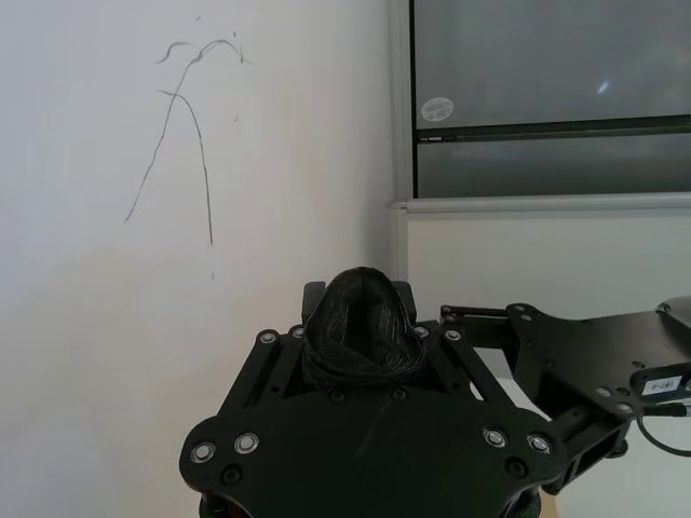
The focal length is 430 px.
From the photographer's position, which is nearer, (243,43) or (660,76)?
(243,43)

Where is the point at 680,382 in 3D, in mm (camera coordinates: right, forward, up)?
(160, 200, -58)

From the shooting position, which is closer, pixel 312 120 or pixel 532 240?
pixel 312 120

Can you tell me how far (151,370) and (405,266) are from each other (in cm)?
71.3

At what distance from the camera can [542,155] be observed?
4.145ft

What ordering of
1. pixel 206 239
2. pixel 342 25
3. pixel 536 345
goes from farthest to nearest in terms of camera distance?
pixel 342 25 → pixel 206 239 → pixel 536 345

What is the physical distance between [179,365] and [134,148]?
0.16 m

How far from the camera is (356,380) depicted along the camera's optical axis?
13.8cm

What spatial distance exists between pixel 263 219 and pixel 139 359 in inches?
7.50

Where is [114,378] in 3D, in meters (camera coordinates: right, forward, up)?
(-0.139, 0.256, -0.072)

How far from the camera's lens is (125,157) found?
250mm

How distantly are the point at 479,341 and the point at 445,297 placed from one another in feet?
2.33

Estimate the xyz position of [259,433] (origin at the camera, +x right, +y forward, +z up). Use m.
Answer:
(-0.025, 0.123, -0.050)

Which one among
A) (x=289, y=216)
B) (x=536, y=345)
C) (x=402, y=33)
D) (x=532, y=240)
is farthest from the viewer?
(x=402, y=33)

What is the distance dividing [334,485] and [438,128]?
1.33 meters

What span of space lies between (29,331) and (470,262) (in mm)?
815

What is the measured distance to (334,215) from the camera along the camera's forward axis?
64.6cm

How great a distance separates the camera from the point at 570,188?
126.9cm

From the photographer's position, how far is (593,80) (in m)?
1.16

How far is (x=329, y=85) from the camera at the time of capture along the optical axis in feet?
1.95

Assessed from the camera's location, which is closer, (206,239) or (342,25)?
(206,239)

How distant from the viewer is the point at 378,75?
0.91 metres

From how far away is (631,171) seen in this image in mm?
1212
